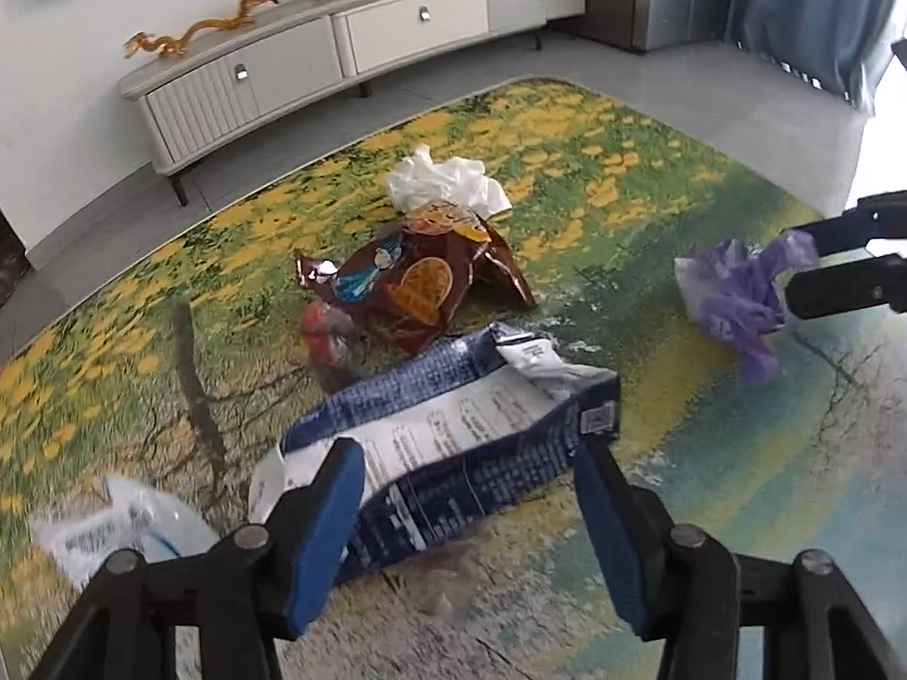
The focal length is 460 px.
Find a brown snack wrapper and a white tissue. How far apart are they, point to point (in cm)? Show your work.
Brown snack wrapper: at (403, 288), depth ≈ 19.4 cm
White tissue: at (416, 182), depth ≈ 25.6 cm
Offset across the image ≈ 6.6 cm
Depth offset = 25.6 - 19.4 = 6.2 cm
Straight-line distance = sqrt(offset across the image^2 + depth offset^2) = sqrt(6.6^2 + 6.2^2) = 9.1 cm
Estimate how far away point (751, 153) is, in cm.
116.7
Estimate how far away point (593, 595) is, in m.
0.141
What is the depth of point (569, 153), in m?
0.314
